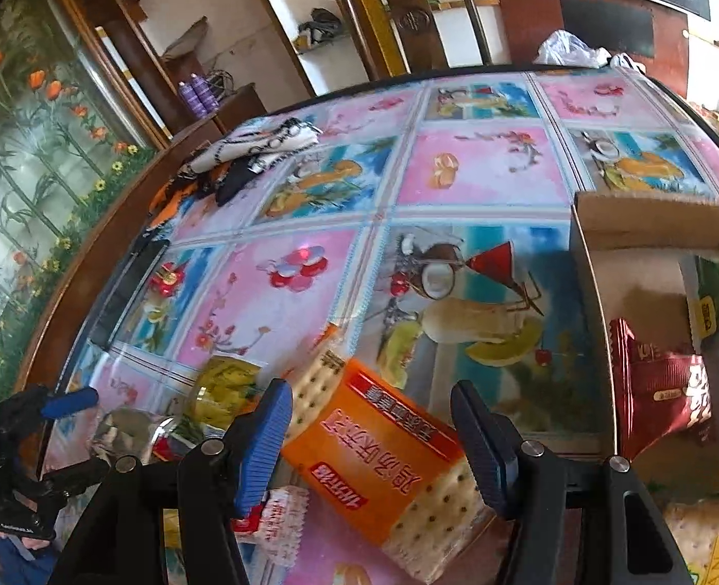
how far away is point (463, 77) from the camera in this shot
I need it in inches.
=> That's 14.5 in.
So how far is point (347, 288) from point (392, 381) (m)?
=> Estimated: 0.070 m.
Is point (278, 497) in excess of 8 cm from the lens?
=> yep
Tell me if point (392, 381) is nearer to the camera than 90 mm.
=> nope
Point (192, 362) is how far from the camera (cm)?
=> Close to 21.0 cm.
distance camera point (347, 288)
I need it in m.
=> Its depth is about 0.197 m.
